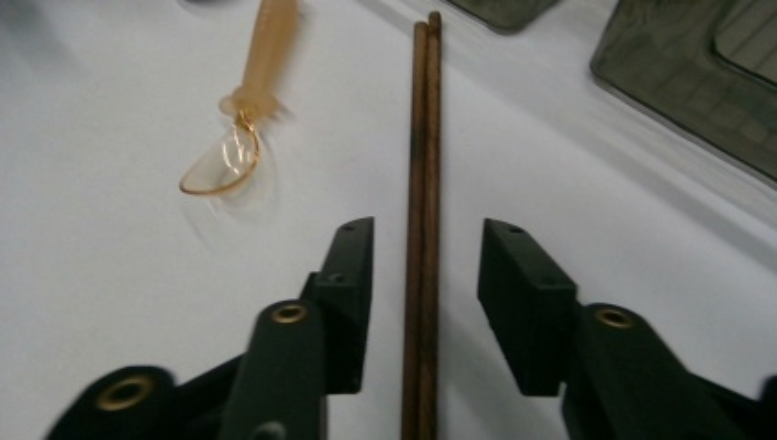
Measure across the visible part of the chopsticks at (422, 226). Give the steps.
Real span ≈ 1.1 cm
Edge pixels: (408, 226), (439, 226)
Span in the image = 439 − 408 = 31 px
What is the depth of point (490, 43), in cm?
18.8
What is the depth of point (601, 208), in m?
0.145
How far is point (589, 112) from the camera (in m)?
0.165
